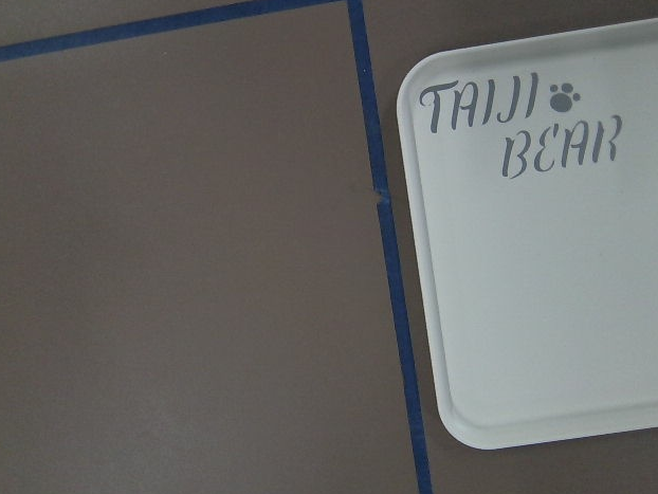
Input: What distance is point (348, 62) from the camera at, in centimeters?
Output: 32.8 centimetres
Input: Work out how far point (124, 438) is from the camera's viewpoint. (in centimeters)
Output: 35.7 centimetres
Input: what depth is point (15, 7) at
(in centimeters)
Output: 33.3 centimetres
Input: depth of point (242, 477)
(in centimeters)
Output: 35.7 centimetres
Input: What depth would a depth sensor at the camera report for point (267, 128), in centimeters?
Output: 33.4 centimetres
